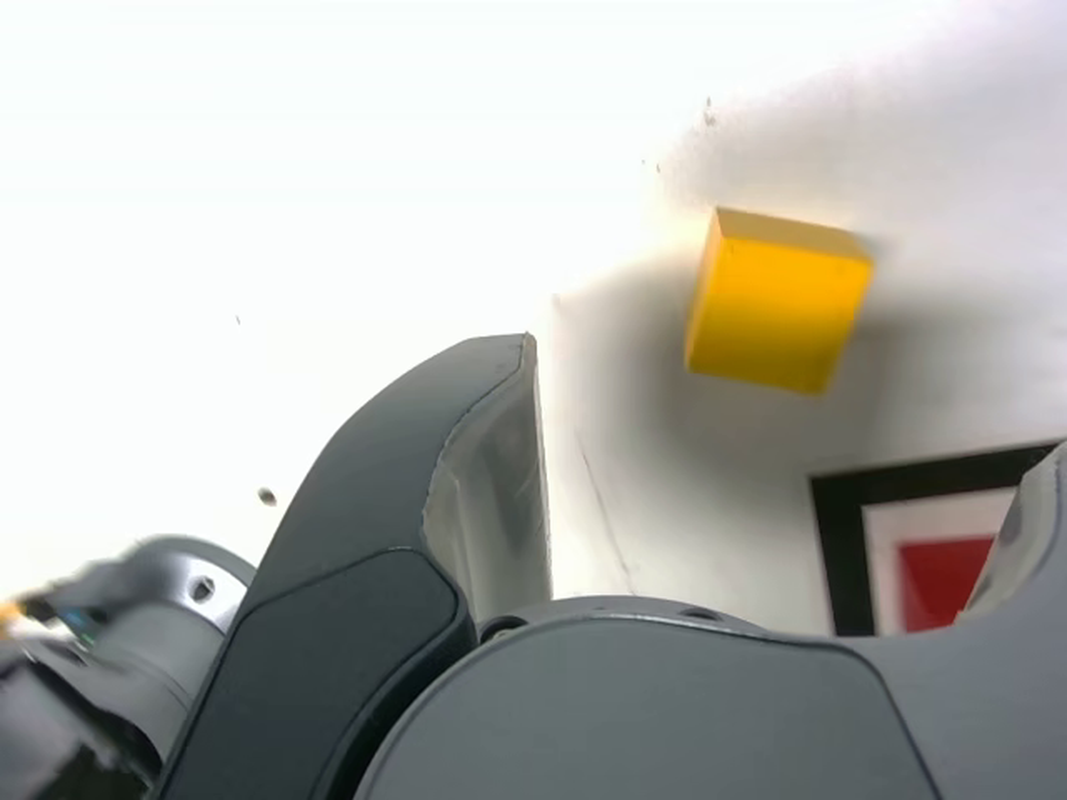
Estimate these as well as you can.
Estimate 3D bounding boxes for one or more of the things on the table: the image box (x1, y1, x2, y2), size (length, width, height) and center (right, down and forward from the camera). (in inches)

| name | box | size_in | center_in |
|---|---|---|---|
| yellow cube | [685, 208, 872, 393] | [1.6, 1.6, 1.6] | [2.7, -1.3, 7.7] |

